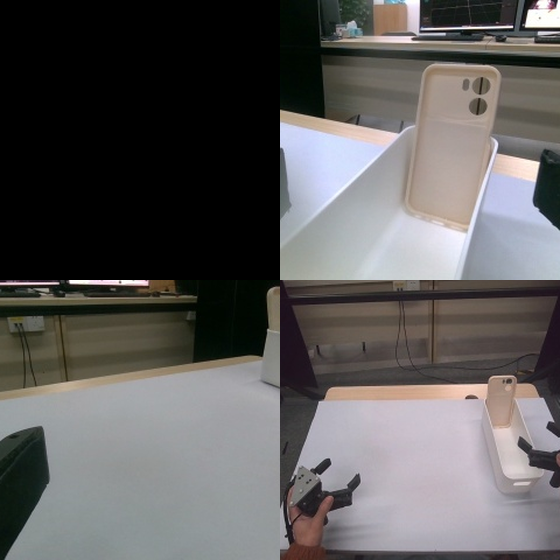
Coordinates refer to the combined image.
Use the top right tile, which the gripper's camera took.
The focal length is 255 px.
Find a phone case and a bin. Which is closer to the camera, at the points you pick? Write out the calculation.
Phone case: at (455, 145), depth ≈ 27.4 cm
Bin: at (373, 193), depth ≈ 23.0 cm
Compare the depths: 23.0 < 27.4
Closer to the camera: bin
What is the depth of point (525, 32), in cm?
144.5
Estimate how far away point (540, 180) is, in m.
0.09
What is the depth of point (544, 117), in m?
1.30
